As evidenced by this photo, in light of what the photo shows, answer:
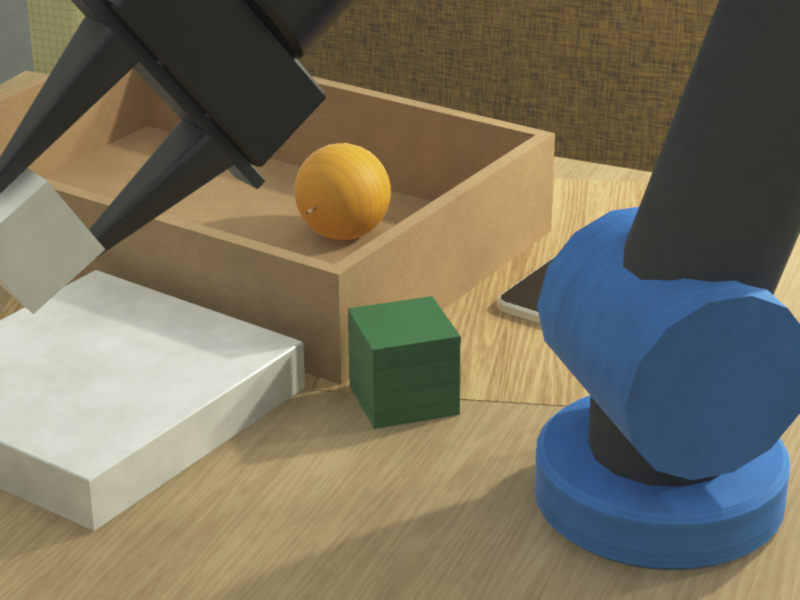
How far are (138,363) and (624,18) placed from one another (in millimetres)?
715

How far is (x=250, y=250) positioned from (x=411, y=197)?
262 millimetres

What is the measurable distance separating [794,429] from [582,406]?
0.445 feet

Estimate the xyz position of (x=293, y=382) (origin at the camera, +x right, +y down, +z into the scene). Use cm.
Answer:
(-6.4, 4.9, 105.7)

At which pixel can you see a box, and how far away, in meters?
(127, 393), 1.000 meters

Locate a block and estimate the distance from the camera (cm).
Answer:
(404, 361), 101.3 cm

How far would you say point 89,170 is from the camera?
135.7 centimetres

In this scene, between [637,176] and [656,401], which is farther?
[637,176]

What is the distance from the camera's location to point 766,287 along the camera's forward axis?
2.871ft

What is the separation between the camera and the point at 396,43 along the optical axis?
1687 millimetres

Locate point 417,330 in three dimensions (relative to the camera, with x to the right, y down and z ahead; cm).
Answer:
(1.0, 1.8, 102.3)

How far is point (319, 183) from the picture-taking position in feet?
3.964

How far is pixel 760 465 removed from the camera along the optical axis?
36.54 inches

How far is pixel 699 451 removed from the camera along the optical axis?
2.892 feet

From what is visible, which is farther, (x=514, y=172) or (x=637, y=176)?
(x=637, y=176)

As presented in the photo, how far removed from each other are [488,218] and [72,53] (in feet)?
1.524

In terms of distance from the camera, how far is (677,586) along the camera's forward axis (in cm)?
89.3

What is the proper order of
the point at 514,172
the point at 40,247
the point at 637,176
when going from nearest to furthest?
the point at 40,247 → the point at 514,172 → the point at 637,176

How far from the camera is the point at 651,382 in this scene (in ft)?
2.796
